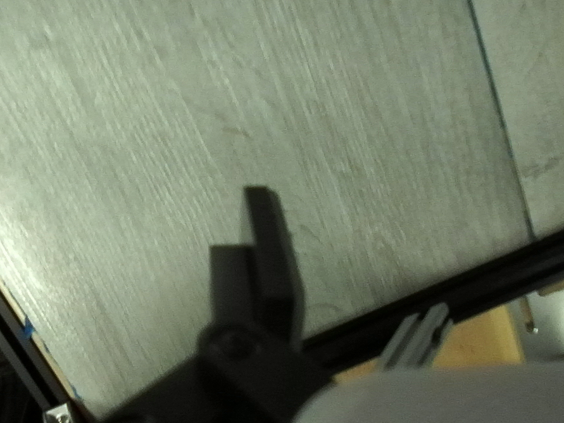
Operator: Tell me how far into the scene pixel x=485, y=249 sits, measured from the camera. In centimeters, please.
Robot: I'd estimate 46 centimeters.
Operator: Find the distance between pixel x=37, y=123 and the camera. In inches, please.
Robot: Looks like 14 inches.
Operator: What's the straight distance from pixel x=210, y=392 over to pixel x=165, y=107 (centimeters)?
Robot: 29 centimeters or so.
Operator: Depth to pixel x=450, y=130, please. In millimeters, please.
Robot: Its depth is about 417 millimeters.
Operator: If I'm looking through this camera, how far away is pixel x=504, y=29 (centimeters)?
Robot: 40 centimeters, roughly.
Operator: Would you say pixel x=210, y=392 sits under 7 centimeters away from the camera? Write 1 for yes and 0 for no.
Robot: 0
